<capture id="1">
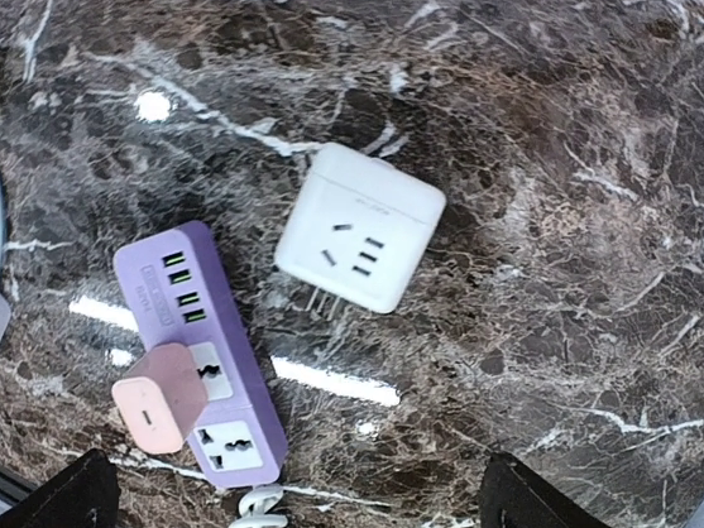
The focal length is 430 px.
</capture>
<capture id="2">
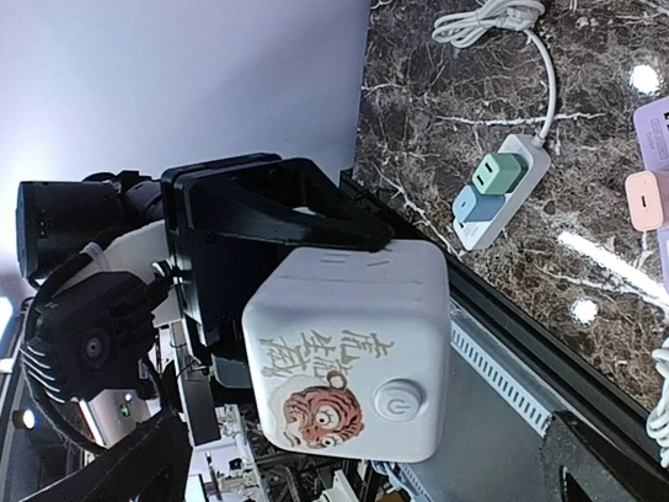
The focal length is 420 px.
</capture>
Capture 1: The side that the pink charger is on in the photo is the left.
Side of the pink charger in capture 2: right.
